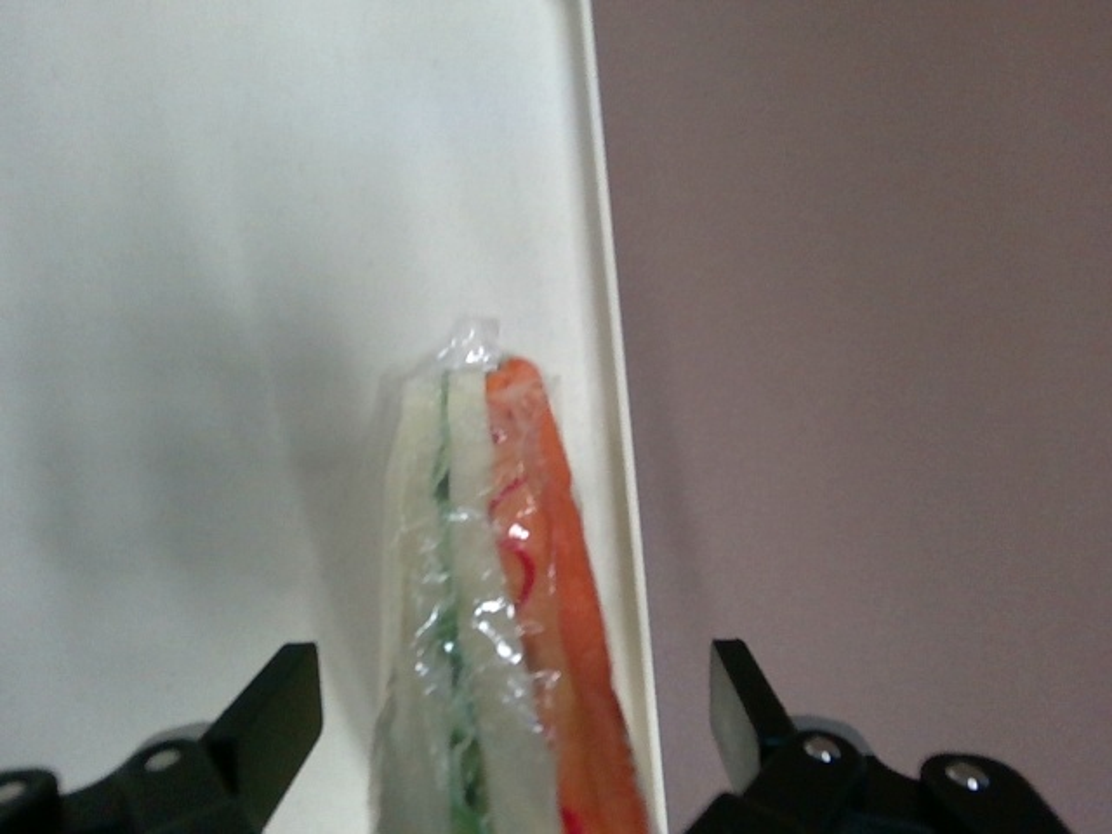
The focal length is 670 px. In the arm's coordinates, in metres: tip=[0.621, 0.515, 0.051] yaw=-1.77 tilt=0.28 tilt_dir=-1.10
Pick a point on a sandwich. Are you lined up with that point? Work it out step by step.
Sandwich: at (496, 608)
Where the gripper would land: (521, 647)
Gap right in the image ~ -0.006 m
Gap up in the image ~ 0.011 m
Image right, in the arm's axes = (cos(yaw), sin(yaw)) = (cos(-1.77), sin(-1.77)) = (-0.198, -0.980)
Image up, in the arm's axes = (-sin(yaw), cos(yaw)) = (0.980, -0.198)
Move = gap right * image right + gap up * image up = -0.006 * (-0.198, -0.980) + 0.011 * (0.980, -0.198) = (0.012, 0.004) m
Goal = tip + move = (0.621, 0.515) + (0.012, 0.004) = (0.633, 0.519) m
Length of the move = sqrt(0.012**2 + 0.004**2) = 0.013 m
Lined up (within 0.02 m)? 0.013 < 0.02, so yes
